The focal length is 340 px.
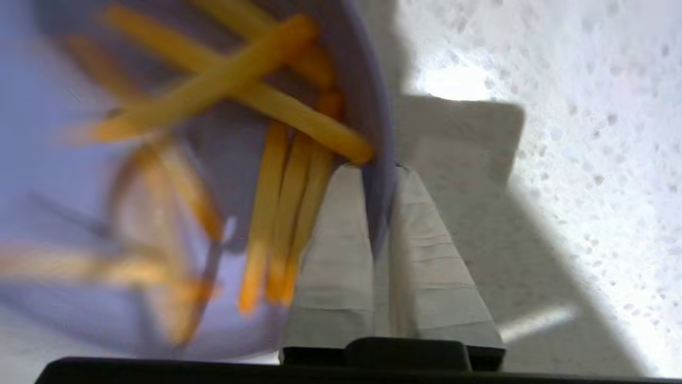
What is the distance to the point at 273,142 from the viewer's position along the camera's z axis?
0.137 metres

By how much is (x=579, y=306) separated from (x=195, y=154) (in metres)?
0.180

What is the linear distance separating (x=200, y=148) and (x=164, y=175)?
2.0cm

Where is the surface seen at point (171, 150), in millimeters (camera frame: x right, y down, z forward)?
(-72, -18, 143)

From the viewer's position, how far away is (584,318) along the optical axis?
0.154m

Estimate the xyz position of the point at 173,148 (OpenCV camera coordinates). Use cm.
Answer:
(-7.1, -1.9, 14.3)

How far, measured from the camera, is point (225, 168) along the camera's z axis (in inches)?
5.61

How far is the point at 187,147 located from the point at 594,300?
188mm

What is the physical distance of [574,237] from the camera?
0.136 m

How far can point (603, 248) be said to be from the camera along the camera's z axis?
5.38 inches

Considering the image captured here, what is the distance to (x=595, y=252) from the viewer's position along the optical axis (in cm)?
13.8

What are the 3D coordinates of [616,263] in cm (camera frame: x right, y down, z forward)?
(11.2, 2.9, 13.9)

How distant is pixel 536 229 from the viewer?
136 mm

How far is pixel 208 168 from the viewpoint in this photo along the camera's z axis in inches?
5.64

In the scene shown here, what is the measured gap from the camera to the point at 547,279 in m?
0.146
